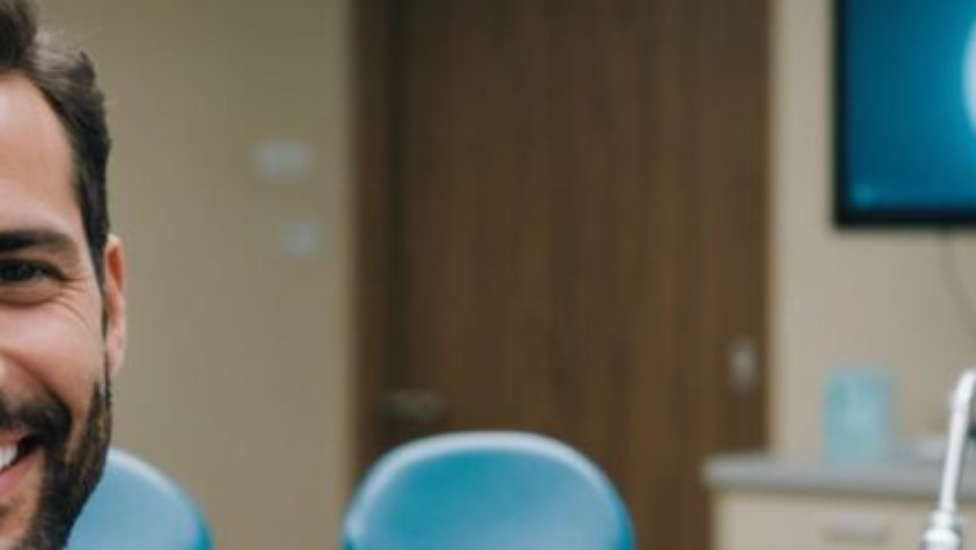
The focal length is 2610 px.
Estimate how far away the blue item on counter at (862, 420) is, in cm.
396.9
